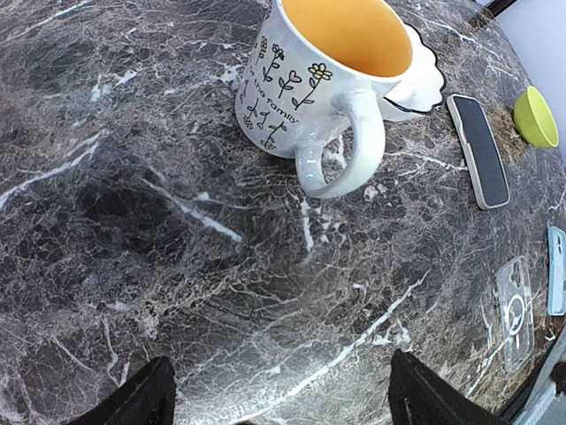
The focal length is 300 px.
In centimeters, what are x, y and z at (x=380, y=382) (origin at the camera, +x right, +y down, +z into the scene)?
(9.3, 14.9, 23.0)

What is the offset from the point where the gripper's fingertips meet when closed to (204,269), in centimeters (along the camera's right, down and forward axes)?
(-5.2, -1.5, 11.5)

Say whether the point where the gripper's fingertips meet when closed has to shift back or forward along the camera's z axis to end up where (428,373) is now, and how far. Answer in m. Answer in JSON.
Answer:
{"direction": "back", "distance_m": 0.020}

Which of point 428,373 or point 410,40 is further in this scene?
point 410,40

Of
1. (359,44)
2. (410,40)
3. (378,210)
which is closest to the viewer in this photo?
(410,40)

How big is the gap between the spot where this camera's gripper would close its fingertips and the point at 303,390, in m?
0.145

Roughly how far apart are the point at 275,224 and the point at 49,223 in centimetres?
17.2

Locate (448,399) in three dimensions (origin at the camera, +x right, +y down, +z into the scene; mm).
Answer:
(43, 47, 58)

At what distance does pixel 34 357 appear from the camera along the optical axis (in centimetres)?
15.4

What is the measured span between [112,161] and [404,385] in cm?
22.2

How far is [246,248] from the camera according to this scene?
219mm

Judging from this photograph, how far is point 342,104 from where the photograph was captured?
145 millimetres

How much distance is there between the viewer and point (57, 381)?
0.512 feet

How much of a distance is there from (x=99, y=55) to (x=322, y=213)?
9.44 inches

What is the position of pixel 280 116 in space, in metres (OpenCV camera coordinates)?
(0.003, -0.060, 0.181)

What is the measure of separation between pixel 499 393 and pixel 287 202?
379 millimetres

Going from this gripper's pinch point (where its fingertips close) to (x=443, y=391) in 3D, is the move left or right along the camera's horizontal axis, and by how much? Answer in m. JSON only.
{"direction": "right", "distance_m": 0.042}

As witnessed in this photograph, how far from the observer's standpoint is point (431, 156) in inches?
11.73

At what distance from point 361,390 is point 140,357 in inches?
7.10

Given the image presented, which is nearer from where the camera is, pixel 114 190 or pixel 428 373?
pixel 428 373

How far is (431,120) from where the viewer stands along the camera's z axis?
1.020 ft

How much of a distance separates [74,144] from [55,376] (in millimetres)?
174

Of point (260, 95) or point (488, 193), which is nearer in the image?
point (260, 95)

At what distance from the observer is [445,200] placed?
0.958ft

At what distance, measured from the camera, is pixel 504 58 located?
1.476 feet

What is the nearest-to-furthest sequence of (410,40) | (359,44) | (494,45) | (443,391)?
(443,391) → (410,40) → (359,44) → (494,45)

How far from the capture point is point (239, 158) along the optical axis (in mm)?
231
